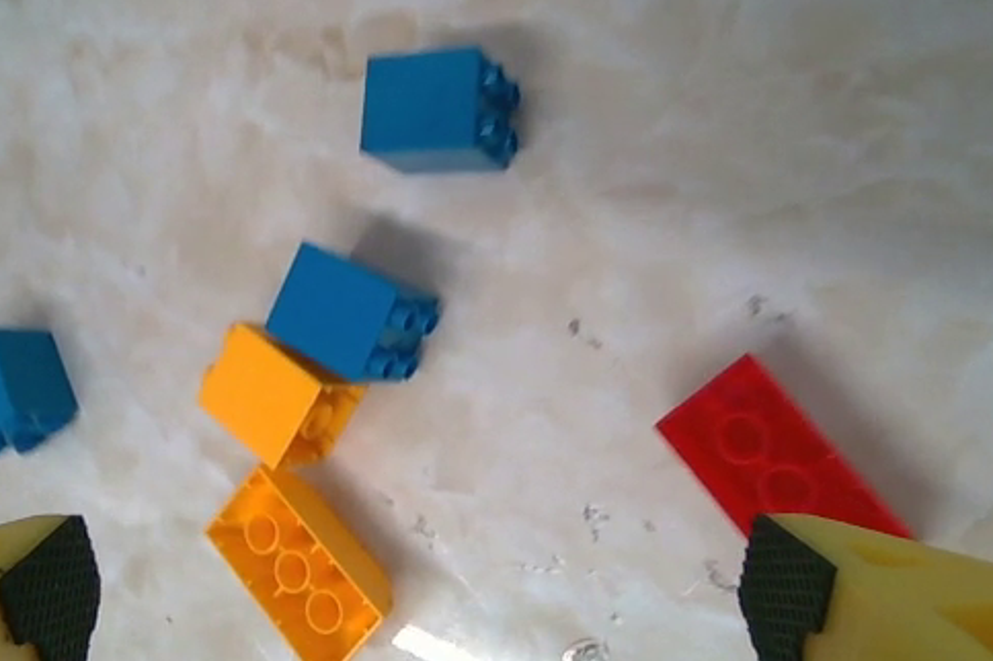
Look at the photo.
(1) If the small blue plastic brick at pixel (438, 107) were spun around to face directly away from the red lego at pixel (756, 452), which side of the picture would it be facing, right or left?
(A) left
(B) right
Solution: A
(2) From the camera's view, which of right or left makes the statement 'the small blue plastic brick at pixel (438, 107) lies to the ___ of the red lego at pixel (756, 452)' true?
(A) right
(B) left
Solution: B
